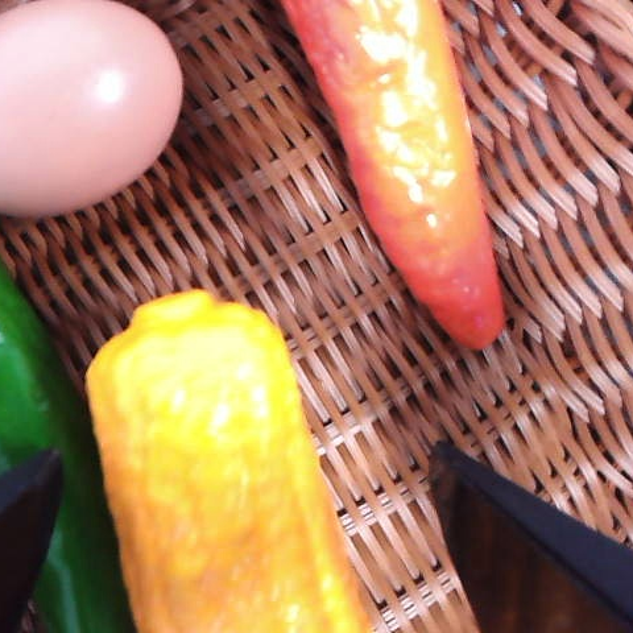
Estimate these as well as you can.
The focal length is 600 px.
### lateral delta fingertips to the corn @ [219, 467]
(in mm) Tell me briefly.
Looks like 6 mm to the left.

